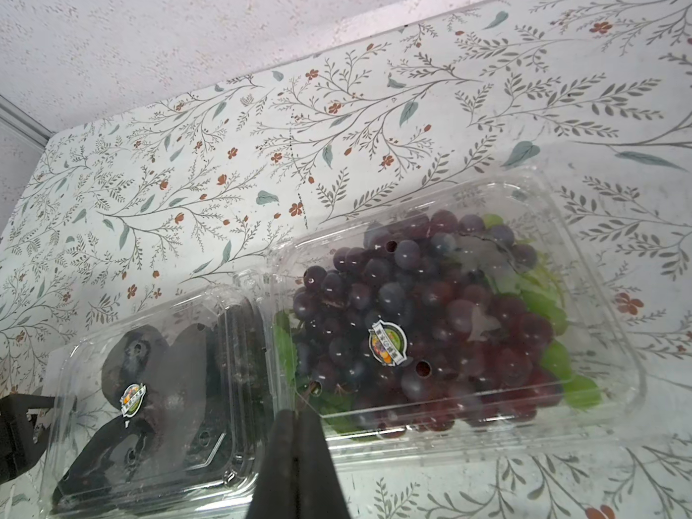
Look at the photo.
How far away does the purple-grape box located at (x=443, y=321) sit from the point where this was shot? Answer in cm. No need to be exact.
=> Looks like 22 centimetres.
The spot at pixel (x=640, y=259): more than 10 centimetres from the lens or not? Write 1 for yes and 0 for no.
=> 1
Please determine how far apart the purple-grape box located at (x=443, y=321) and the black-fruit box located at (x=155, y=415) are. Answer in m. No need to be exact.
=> That's roughly 0.21 metres.
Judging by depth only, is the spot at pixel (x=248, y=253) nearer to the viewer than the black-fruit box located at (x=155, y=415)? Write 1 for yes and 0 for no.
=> 0
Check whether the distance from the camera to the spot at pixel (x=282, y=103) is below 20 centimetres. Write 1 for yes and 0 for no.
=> 0
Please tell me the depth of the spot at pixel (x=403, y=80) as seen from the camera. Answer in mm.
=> Somewhere near 393 millimetres.
